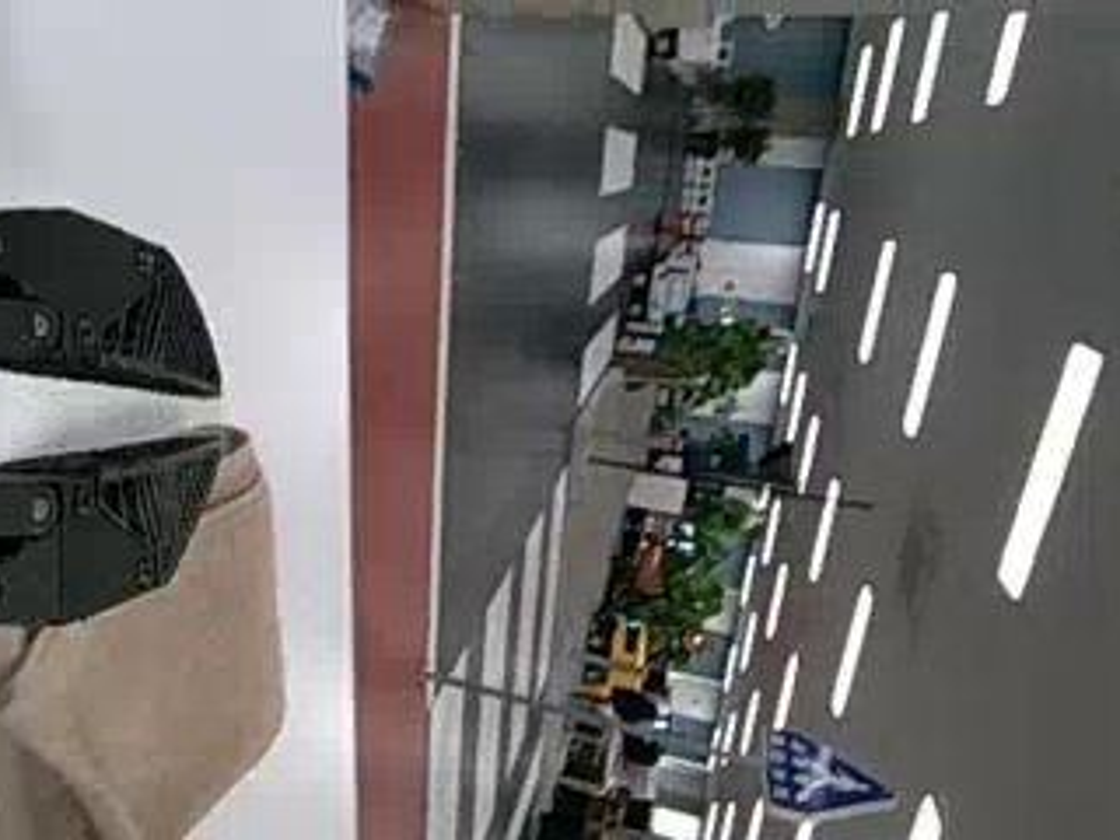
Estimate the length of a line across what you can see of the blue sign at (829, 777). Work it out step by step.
True span ≈ 45.2 cm
Edges: (768, 777), (876, 777)
Apparent span = 876 - 768 = 108 px
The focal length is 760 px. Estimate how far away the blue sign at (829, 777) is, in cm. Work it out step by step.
Distance from the camera = focal length * true span / apparent span = 760 * 45.2 / 108 = 318.1 cm
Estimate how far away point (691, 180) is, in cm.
1376.8
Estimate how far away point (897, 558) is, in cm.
581.0
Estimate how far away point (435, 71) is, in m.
2.788
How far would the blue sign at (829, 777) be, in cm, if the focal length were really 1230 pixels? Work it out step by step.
Distance from the camera = focal length * true span / apparent span = 1230 * 45.2 / 108 = 514.8 cm
